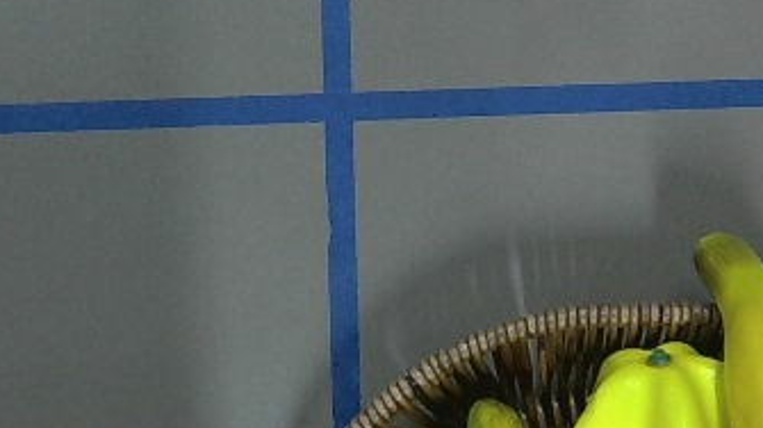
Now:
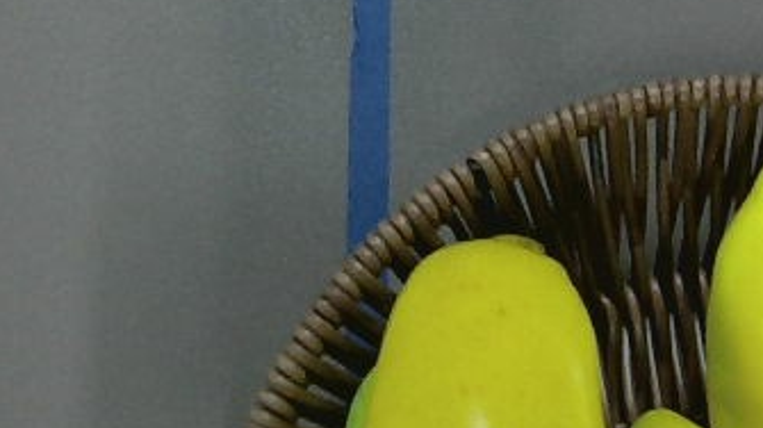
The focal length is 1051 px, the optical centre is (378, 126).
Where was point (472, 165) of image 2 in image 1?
[411, 381]
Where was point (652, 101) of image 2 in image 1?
[530, 329]
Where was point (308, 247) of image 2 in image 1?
[306, 385]
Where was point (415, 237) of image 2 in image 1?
[376, 425]
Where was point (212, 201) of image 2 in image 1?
[238, 357]
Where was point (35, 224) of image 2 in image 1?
[117, 379]
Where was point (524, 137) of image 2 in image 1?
[445, 360]
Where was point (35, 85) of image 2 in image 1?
[105, 279]
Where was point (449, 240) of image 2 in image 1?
[399, 416]
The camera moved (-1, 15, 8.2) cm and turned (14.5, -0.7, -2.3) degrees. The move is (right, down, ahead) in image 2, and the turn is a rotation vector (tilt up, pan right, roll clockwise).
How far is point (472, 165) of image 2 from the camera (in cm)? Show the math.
In image 1: (411, 381)
Lens distortion: small
With the camera's turn undone = (411, 381) rotated by (-14.5, 0.7, 2.3) degrees = (411, 690)
Shift in y = 690 − 165 = 525 px
Pixels from centre = 690 − 126 = 564 px
Depth = (focal length × move down − pixels from centre × move ahead) ÷ shift = (1051 × 15 − 564 × 8.2) ÷ 525 = (15765 − 4624.8) ÷ 525 = 11140.2 ÷ 525 = 21.2 cm
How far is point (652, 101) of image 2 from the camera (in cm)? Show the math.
In image 1: (530, 329)
Lens distortion: small
With the camera's turn undone = (530, 329) rotated by (-14.5, 0.7, 2.3) degrees = (542, 633)
Shift in y = 633 − 101 = 532 px
Pixels from centre = 633 − 126 = 507 px
Depth = (focal length × move down − pixels from centre × move ahead) ÷ shift = (1051 × 15 − 507 × 8.2) ÷ 532 = (15765 − 4157.4) ÷ 532 = 11607.6 ÷ 532 = 21.8 cm
